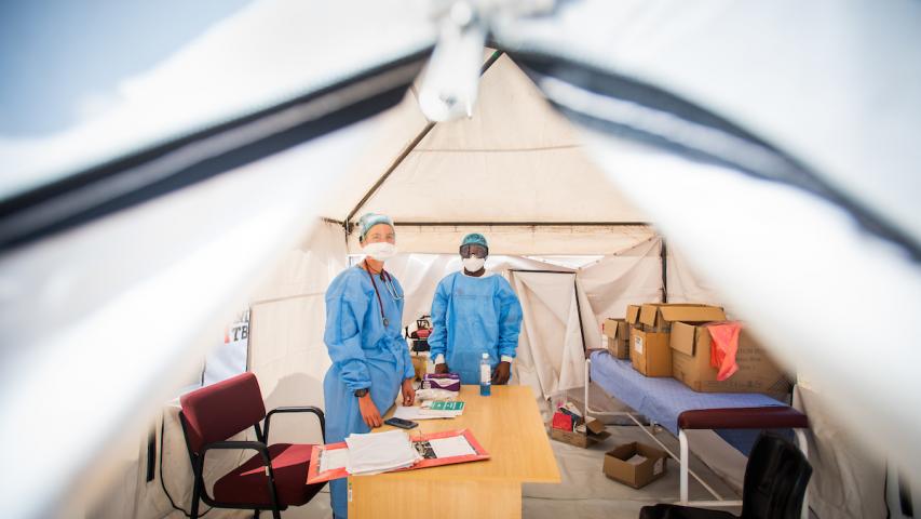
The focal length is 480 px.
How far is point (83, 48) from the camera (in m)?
0.66
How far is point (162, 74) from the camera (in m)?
0.68
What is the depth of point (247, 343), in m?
2.35
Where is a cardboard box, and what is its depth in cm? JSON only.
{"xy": [705, 373], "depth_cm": 223.4}
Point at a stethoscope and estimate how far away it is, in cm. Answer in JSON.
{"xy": [385, 285], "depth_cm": 201.8}
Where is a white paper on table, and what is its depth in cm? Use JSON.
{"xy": [379, 452], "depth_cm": 143.4}
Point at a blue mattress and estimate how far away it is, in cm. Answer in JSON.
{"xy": [672, 398], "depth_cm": 216.5}
